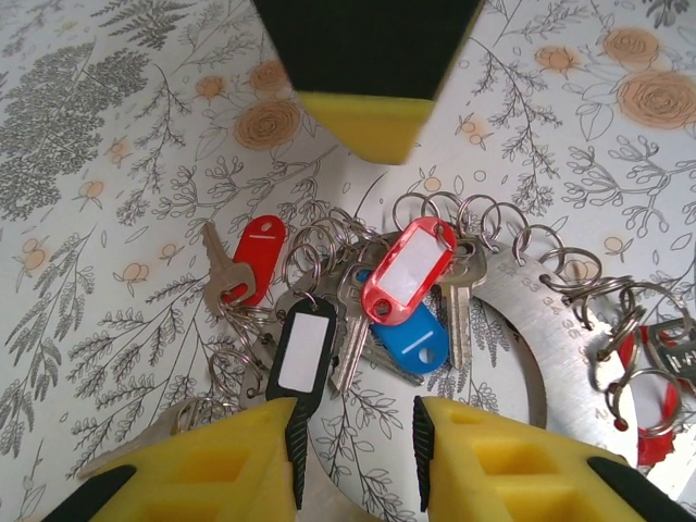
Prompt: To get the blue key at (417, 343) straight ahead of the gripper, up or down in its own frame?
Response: Down

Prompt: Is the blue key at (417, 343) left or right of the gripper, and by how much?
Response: Right by 23 mm

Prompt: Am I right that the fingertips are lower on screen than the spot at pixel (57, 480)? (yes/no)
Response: No

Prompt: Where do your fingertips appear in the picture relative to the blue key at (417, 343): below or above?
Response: Below

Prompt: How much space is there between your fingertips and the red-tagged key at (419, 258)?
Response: 88 mm

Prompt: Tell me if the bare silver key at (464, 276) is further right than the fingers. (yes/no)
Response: Yes

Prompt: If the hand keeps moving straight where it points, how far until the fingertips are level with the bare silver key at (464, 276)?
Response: 83 mm

